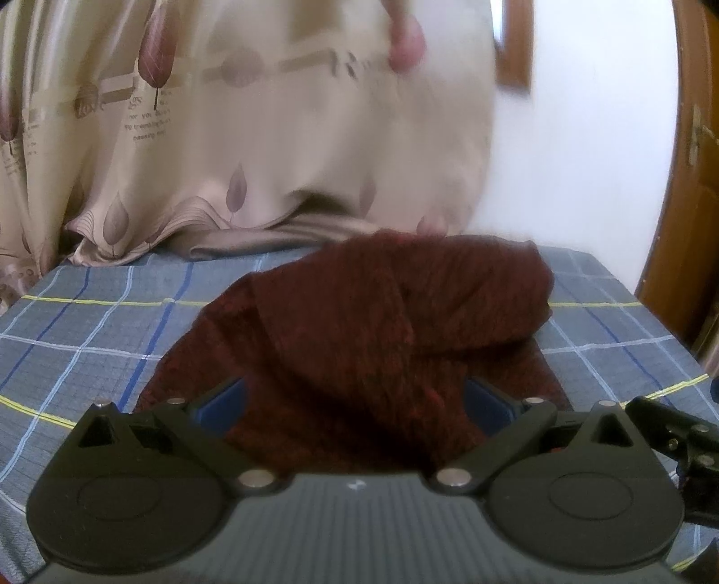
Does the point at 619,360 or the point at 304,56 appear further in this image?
the point at 304,56

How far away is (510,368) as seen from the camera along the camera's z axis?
0.320 meters

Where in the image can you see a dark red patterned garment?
(360, 324)

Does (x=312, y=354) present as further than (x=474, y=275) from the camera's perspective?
No

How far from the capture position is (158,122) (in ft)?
1.347

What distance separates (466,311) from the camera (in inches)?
12.90

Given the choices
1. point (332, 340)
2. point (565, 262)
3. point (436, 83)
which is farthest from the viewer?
point (565, 262)

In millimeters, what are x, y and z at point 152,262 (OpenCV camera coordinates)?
(-351, -59, 484)

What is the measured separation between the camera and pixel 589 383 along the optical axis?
12.63 inches

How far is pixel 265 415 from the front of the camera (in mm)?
255

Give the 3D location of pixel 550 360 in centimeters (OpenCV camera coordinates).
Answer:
(23.4, 7.7, 35.8)

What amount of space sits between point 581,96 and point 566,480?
758 mm

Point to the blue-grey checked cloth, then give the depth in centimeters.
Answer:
(90,342), 31.4 centimeters

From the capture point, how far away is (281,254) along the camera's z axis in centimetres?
54.0

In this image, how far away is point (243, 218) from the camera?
56.2 cm

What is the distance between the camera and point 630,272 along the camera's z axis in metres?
0.691

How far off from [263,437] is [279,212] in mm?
408

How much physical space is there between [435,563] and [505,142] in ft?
2.206

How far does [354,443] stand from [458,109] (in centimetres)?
55.7
